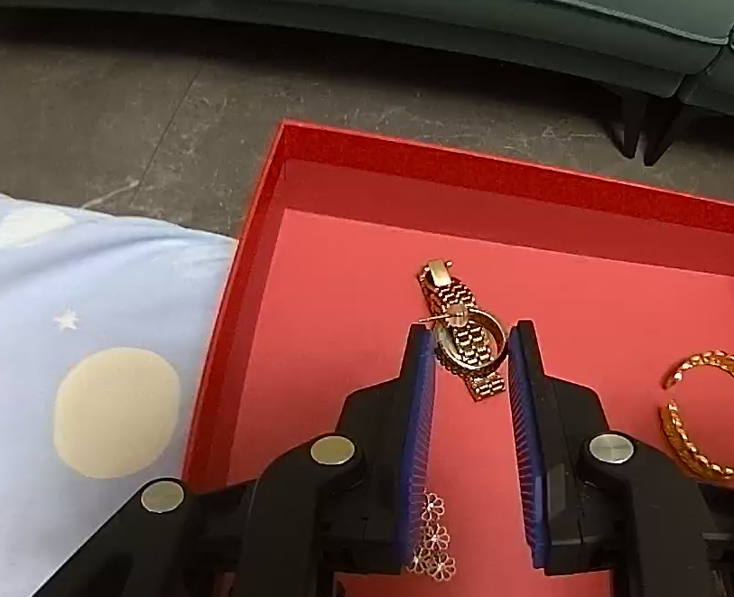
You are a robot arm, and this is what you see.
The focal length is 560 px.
Looking through the camera, the point at 342,291 is about 223mm away.
The range from the camera to the point at 665,393 is 210mm.
The scene depth at the point at 701,256 is 236mm.
Looking at the point at 428,106 and the point at 73,486, the one further back is the point at 428,106.
The estimated distance from the point at 634,25 to the point at 342,291 is 596mm.
Measured point to point, the point at 428,106 and the point at 665,393 are 770mm apart.
By my estimate, the point at 634,25 is 581mm from the camera.
